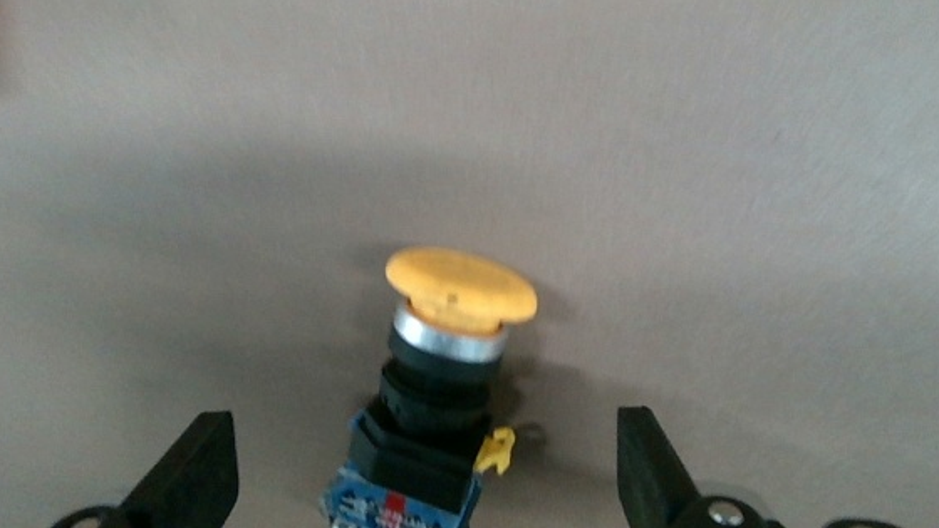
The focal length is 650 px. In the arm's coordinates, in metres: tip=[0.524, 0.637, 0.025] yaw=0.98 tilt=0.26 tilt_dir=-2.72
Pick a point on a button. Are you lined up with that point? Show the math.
Button: pixel (436, 404)
Going straight down, the gripper lands at: (427, 419)
Gap right in the image: about 0.004 m
Gap up in the image: about 0.006 m
Image right, in the arm's axes = (cos(yaw), sin(yaw)) = (cos(0.98), sin(0.98)) = (0.557, 0.830)
Image up, in the arm's axes = (-sin(yaw), cos(yaw)) = (-0.830, 0.557)
Move = gap right * image right + gap up * image up = 0.004 * (0.557, 0.830) + 0.006 * (-0.830, 0.557) = (-0.003, 0.007) m
Goal = tip + move = (0.524, 0.637) + (-0.003, 0.007) = (0.521, 0.644) m
Length of the move = sqrt((-0.003)^2 + 0.007^2) = 0.008 m
Lined up (within 0.02 m)? 0.008 < 0.02, so yes
